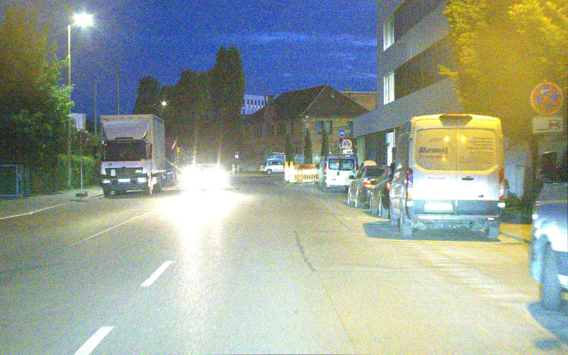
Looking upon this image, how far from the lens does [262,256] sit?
16071 mm

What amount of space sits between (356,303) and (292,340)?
236 centimetres

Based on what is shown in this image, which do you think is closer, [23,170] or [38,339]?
[38,339]

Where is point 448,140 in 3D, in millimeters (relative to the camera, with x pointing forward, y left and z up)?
(19984, -3276, 661)

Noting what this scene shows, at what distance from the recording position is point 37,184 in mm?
46044

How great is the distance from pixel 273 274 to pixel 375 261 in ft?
8.49

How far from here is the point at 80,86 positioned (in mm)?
52413

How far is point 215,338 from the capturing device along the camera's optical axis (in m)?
8.63

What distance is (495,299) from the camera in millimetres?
11455

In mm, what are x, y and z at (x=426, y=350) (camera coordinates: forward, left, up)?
(8160, -1160, -1413)

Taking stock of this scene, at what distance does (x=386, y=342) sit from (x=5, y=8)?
45.1m

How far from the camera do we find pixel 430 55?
51059 mm

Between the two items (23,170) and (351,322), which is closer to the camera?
(351,322)

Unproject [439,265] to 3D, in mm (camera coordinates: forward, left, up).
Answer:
(15135, -2344, -1363)

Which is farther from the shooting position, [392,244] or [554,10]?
[554,10]

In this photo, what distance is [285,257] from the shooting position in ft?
52.2

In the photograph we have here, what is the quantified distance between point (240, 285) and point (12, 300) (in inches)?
107

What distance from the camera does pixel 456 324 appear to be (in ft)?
31.5

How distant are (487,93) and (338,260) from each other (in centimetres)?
1461

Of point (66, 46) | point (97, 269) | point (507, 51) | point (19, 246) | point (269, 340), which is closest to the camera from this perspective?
point (269, 340)

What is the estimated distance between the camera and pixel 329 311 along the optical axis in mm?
10275

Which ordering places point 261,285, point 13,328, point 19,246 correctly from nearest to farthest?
point 13,328, point 261,285, point 19,246

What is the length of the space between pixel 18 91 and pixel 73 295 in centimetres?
3932
